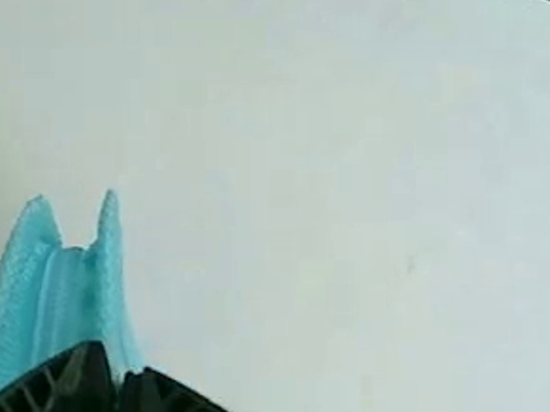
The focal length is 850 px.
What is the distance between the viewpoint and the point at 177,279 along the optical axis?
0.944 ft

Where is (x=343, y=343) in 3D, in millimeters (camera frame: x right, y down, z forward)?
(22, 45, 286)

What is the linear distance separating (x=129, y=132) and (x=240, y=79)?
0.043 metres

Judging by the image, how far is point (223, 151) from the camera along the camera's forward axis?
299 millimetres

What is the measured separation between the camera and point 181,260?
28.9 centimetres

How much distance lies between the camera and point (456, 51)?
0.312m

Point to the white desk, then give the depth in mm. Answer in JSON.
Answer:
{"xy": [447, 185], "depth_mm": 300}

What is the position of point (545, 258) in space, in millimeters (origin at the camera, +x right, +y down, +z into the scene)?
(86, 18, 297)

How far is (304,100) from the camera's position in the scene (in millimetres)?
305

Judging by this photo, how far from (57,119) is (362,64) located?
10.8 centimetres

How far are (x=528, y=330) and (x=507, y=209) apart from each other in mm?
40

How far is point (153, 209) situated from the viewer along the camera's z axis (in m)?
0.293

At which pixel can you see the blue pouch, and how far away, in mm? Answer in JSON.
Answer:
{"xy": [48, 288], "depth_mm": 177}

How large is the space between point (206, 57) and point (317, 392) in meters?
0.122

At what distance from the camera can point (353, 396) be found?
0.925 ft

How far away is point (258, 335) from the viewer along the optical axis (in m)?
0.285
